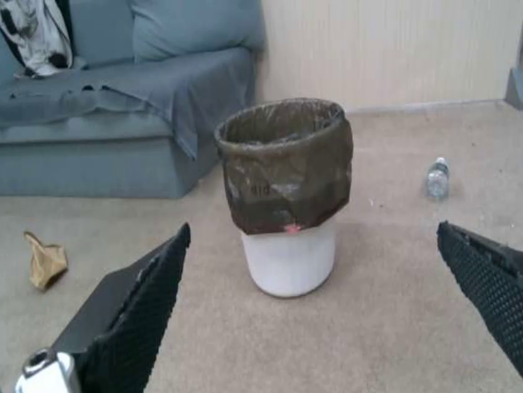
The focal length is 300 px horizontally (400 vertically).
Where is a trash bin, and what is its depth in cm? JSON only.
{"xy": [286, 150], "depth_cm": 43.2}
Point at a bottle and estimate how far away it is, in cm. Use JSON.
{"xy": [438, 176], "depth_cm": 82.4}
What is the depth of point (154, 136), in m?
0.955
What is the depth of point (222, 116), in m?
1.217
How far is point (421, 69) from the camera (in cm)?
146.3
